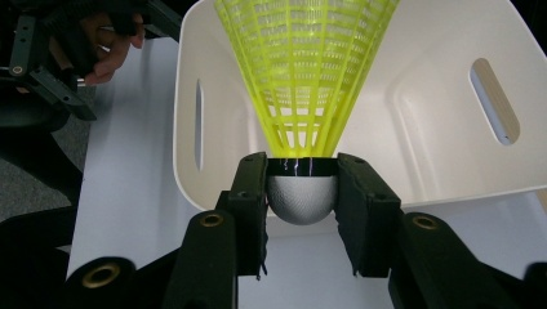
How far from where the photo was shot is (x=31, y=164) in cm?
39.2

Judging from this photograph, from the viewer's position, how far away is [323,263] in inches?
11.15

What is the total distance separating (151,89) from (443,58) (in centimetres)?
34.2

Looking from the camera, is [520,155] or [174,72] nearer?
[520,155]

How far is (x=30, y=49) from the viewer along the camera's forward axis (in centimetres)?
18.7

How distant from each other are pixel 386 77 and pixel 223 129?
20.4cm

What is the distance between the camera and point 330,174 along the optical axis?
3.64 inches

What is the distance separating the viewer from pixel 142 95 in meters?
0.360

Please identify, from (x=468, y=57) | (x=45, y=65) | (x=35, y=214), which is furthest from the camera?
(x=35, y=214)

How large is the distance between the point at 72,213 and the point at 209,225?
1.710 ft

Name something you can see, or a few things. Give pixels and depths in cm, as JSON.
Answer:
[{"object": "bin", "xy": [444, 129], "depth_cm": 29.5}]

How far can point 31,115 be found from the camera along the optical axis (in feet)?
0.905

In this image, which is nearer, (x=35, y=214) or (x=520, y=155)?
(x=520, y=155)

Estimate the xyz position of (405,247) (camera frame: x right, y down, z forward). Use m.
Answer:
(0.030, 0.021, 0.063)

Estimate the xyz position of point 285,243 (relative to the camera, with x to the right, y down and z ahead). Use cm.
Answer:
(1.3, 9.3, 29.1)

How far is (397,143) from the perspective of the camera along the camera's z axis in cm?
32.9

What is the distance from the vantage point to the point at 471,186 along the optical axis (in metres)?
0.256

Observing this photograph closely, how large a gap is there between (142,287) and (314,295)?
0.815 feet
